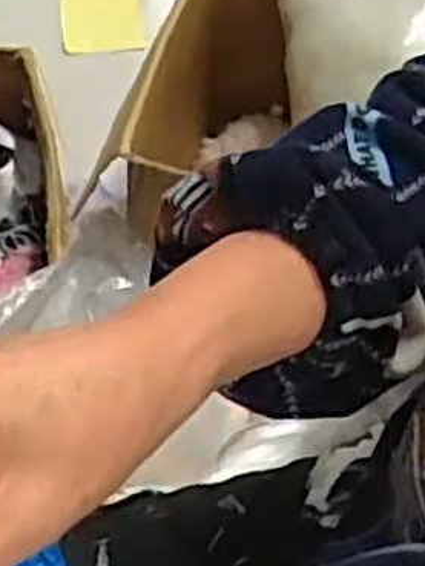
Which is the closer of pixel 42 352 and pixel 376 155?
pixel 42 352

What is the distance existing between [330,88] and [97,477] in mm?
559

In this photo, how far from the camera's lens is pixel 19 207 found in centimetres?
88.6

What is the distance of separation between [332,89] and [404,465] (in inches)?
18.69

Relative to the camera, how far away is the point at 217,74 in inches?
40.26

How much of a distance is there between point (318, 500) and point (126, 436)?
22.0 cm

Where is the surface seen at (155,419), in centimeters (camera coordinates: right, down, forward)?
(-1.7, 4.0, 30.3)

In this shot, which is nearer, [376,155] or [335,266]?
[335,266]

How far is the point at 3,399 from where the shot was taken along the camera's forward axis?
27.8cm

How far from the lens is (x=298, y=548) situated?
1.562 ft

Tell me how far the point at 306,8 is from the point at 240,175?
542mm

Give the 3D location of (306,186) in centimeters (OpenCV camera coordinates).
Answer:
(3.2, -3.3, 34.2)

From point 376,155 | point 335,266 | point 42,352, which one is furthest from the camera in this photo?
point 376,155

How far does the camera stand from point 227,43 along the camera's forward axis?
0.996 metres

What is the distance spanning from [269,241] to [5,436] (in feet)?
0.396

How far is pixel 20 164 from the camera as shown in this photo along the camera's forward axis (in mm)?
891

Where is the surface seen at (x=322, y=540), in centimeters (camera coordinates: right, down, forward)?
(5.1, 11.6, 47.1)

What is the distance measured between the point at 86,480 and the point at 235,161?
0.410 ft

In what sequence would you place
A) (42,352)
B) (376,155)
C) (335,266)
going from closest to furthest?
(42,352), (335,266), (376,155)

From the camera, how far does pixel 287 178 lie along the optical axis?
0.344 metres

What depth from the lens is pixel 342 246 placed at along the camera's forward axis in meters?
0.344

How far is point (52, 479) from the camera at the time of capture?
0.285 meters
